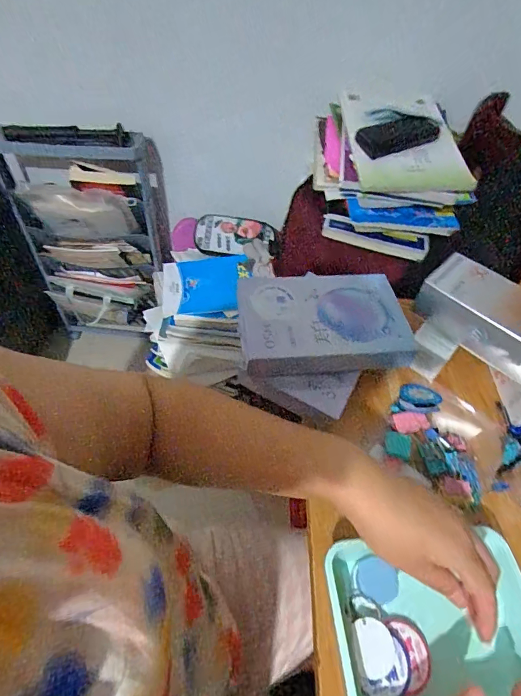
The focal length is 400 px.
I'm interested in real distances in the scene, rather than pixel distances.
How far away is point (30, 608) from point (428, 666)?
313mm

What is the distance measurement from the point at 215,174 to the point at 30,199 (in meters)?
0.585

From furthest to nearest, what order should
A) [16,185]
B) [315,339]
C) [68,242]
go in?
[68,242]
[16,185]
[315,339]

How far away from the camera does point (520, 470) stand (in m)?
0.454

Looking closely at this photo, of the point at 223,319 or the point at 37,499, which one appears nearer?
the point at 37,499

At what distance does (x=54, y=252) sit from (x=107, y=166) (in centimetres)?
26.4

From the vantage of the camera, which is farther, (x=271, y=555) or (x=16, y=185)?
(x=16, y=185)

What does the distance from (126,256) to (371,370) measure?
79.0 cm

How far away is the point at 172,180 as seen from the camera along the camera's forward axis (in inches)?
51.69

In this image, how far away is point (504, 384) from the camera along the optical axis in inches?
21.18

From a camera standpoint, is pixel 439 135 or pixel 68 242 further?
pixel 68 242

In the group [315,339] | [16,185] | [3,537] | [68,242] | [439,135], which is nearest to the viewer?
[3,537]

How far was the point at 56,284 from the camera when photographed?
106.9cm

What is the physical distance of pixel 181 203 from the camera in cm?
141.5

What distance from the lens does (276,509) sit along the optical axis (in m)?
0.565

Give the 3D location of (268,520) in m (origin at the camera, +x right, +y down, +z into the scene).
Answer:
(0.011, 0.230, 0.558)

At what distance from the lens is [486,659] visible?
14.11 inches

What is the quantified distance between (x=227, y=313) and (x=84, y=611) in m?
0.719

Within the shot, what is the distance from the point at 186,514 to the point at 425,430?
32.5cm

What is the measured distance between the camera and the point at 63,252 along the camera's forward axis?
102.3 cm

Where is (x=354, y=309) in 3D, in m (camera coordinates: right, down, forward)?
(0.118, -0.049, 0.502)

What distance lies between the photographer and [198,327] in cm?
95.8

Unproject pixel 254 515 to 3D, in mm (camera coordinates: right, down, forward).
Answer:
(-8, 223, 559)
